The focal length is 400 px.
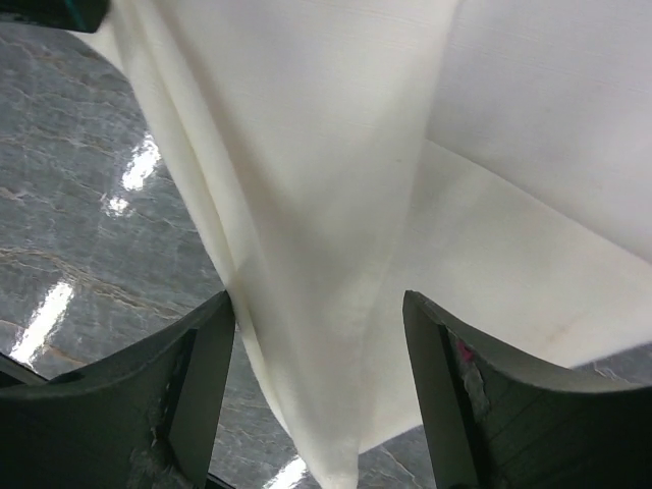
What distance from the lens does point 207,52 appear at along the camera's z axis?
0.146 m

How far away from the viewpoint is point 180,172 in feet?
0.517

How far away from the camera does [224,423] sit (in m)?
0.204

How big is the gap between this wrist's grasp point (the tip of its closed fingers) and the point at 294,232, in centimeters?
3.3

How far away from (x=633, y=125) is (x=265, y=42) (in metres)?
0.148

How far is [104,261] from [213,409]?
0.095 metres

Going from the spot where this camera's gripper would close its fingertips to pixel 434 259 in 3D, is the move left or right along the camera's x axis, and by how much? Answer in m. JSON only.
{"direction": "right", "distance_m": 0.050}

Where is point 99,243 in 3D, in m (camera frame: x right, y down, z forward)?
(-0.098, -0.001, 0.172)

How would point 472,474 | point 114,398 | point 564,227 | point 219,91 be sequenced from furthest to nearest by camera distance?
point 564,227 > point 219,91 > point 472,474 > point 114,398

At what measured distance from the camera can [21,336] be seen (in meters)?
0.186

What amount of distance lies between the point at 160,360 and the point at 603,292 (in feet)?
0.613

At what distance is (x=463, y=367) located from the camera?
0.089 metres

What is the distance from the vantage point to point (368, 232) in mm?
169

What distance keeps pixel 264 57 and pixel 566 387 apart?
140 mm

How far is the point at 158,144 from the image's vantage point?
0.155 m

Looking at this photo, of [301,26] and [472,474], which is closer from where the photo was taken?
[472,474]

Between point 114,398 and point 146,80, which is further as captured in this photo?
point 146,80

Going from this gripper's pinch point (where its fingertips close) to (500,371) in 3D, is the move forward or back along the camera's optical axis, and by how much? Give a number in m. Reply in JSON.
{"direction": "back", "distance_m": 0.074}

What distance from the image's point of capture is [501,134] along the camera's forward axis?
15.8 centimetres

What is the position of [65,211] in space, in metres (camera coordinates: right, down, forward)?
(-0.110, -0.014, 0.167)

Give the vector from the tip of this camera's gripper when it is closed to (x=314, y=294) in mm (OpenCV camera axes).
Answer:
(-2, 1, 26)

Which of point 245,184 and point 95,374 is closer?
point 95,374

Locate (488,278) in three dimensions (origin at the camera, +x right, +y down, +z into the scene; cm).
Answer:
(7.4, 1.5, 17.8)

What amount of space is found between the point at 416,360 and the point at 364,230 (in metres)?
0.058

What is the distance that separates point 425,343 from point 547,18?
12.7 centimetres

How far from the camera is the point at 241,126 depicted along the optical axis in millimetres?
154

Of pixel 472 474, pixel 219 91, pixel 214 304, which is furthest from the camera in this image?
pixel 219 91
